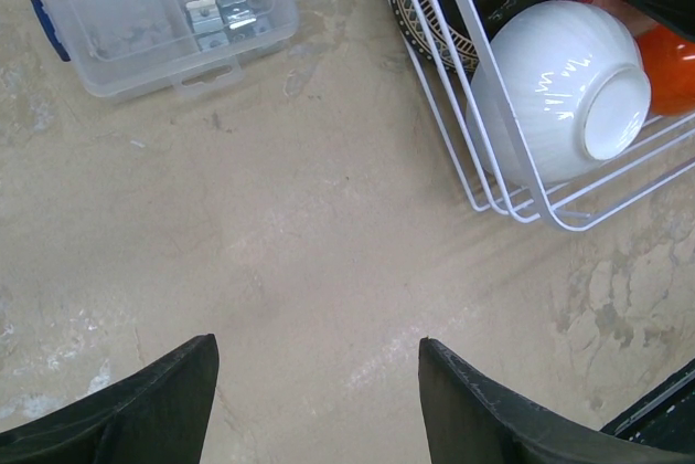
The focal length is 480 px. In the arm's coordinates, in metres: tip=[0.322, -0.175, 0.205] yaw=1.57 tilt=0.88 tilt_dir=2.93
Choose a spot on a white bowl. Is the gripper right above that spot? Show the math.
White bowl: at (566, 54)
Where the gripper would land: (259, 305)
Error right in the image ≈ 0.166 m
Error up in the image ≈ 0.152 m
Image right, in the arm's axes = (cos(yaw), sin(yaw)) = (cos(1.57), sin(1.57)) = (0.001, 1.000)
Image up, in the arm's axes = (-sin(yaw), cos(yaw)) = (-1.000, 0.001)
Move = error right * image right + error up * image up = 0.166 * (0.001, 1.000) + 0.152 * (-1.000, 0.001) = (-0.152, 0.166) m
Target = tip + move = (0.322, -0.175) + (-0.152, 0.166) = (0.170, -0.009) m
Length of the move = sqrt((-0.152)^2 + 0.166^2) = 0.225 m
Lined up (within 0.02 m)? 0.225 >= 0.02, so no
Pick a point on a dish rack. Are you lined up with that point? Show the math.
Dish rack: at (592, 209)
Where the gripper would land: (259, 305)
Error right in the image ≈ 0.283 m
Error up in the image ≈ 0.081 m
Image right, in the arm's axes = (cos(yaw), sin(yaw)) = (cos(1.57), sin(1.57)) = (0.001, 1.000)
Image up, in the arm's axes = (-sin(yaw), cos(yaw)) = (-1.000, 0.001)
Move = error right * image right + error up * image up = 0.283 * (0.001, 1.000) + 0.081 * (-1.000, 0.001) = (-0.081, 0.283) m
Target = tip + move = (0.322, -0.175) + (-0.081, 0.283) = (0.241, 0.108) m
Length of the move = sqrt((-0.081)^2 + 0.283^2) = 0.294 m
Lined up (within 0.02 m)? 0.294 >= 0.02, so no
